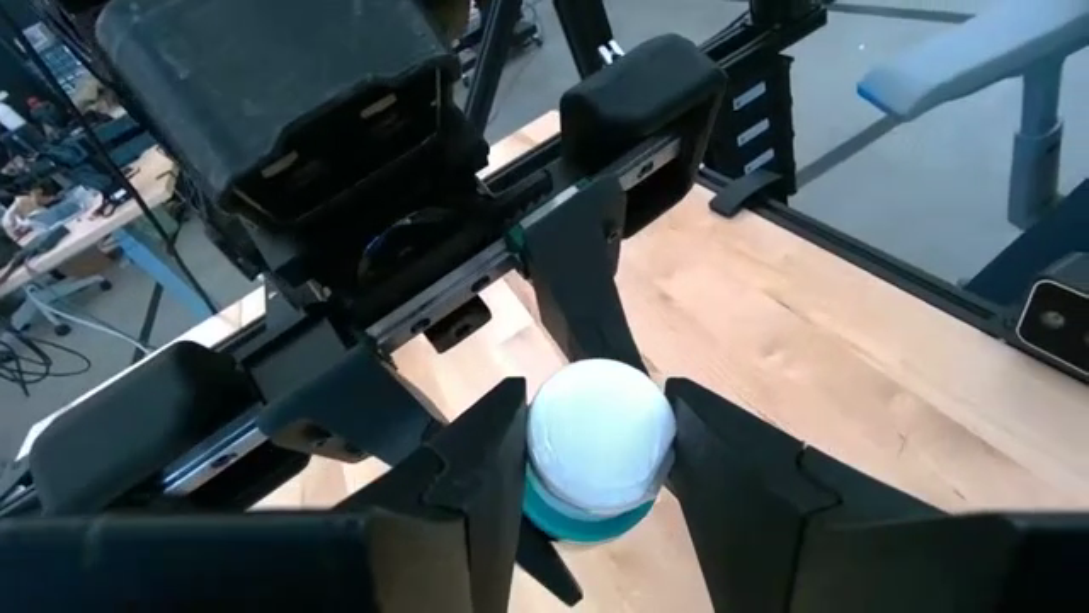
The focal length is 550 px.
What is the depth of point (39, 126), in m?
1.584
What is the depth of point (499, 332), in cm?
46.2
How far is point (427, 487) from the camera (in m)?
0.064
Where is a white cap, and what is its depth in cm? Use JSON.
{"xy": [603, 423], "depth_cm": 10.0}
